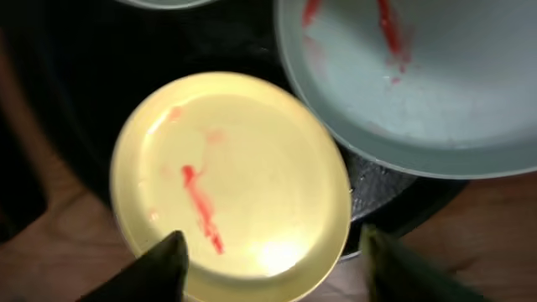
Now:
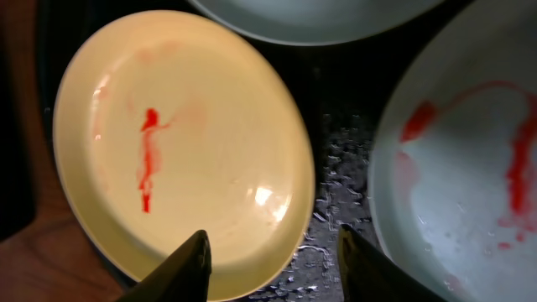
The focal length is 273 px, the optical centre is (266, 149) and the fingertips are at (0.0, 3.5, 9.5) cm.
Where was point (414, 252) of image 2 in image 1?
[339, 113]
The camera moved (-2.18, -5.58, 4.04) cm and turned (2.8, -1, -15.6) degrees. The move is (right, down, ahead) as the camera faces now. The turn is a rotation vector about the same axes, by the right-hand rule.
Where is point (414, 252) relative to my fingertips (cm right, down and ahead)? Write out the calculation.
Match in image 1: (339, 113)
Lens distortion: small
With the camera's turn undone = (339, 113) rotated by (-2.8, 1, 15.6) degrees = (349, 148)
Shift in y = 148 − 252 = -104 px
Pixels from centre = 148 − 149 = -1 px
Depth = (focal length × move down − pixels from centre × move ahead) / shift = (273 × (-5.58) − (-1) × 4.04) / (-104) = (-1523.34 − (-4.04)) / (-104) = -1519.3 / (-104) = 14.6 cm
Right of the camera = (x − centre x) × depth / focal length = (414 − 266) × 14.6 / 273 = 7.9 cm
Down from the camera = (y − centre y) × depth / focal length = (252 − 149) × 14.6 / 273 = 5.5 cm
From the fingertips = (right, down, depth) − fingertips = (7.9, 5.5, 14.6) − (0.0, 3.5, 9.5) = (7.9, 2.0, 5.1) cm
Would the fingertips close on that exact spot? no
